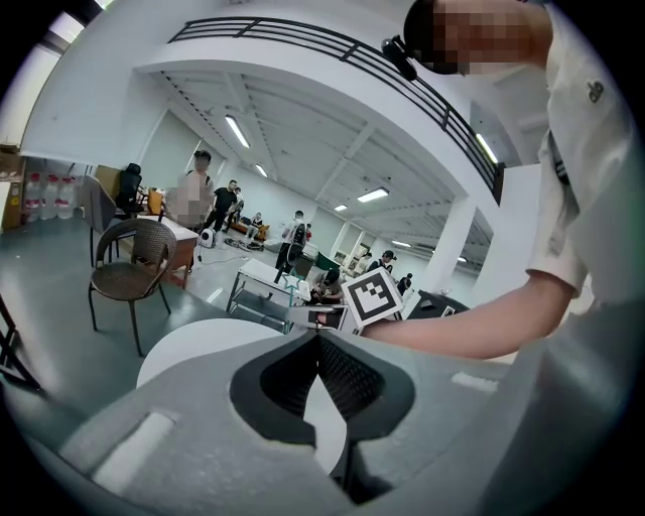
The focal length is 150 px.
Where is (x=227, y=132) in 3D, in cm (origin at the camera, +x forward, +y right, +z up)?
(314.0, -252.2, 340.7)

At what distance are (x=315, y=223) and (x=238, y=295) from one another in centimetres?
362.9

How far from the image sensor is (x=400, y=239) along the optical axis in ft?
14.471

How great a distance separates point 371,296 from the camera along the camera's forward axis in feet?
0.634

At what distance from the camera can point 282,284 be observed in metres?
1.413

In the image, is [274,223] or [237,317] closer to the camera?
[237,317]

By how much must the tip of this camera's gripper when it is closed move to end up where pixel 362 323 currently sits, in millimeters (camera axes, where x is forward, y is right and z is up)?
(75, 49, -35)

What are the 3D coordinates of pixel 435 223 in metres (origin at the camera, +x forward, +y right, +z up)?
(3.138, 2.873, 0.785)

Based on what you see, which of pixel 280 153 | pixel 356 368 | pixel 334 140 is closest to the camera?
pixel 356 368

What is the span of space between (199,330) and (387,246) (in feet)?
16.375

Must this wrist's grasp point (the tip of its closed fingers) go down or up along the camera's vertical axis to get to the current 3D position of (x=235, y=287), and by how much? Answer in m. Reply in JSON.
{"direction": "down", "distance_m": 0.256}

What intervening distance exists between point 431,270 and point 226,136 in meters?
5.860

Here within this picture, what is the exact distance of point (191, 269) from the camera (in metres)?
2.075

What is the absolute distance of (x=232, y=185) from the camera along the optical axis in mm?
3319

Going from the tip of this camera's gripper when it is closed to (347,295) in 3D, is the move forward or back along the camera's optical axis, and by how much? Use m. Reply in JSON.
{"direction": "forward", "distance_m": 0.095}

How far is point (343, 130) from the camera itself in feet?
6.136

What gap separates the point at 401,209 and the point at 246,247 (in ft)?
14.695

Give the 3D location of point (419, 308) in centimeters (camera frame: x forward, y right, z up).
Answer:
(112.8, 87.2, -46.3)

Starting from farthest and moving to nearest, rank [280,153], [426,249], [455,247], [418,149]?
[426,249] > [280,153] > [455,247] > [418,149]

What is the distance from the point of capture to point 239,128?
225.9 cm

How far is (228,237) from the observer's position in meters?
4.516

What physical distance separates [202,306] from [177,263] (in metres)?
0.556

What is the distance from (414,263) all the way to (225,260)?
17.428ft

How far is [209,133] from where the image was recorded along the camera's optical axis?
3.131 meters

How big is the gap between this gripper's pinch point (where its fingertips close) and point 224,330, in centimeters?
47.1

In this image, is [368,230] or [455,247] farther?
[368,230]

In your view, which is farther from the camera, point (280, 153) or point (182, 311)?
point (280, 153)
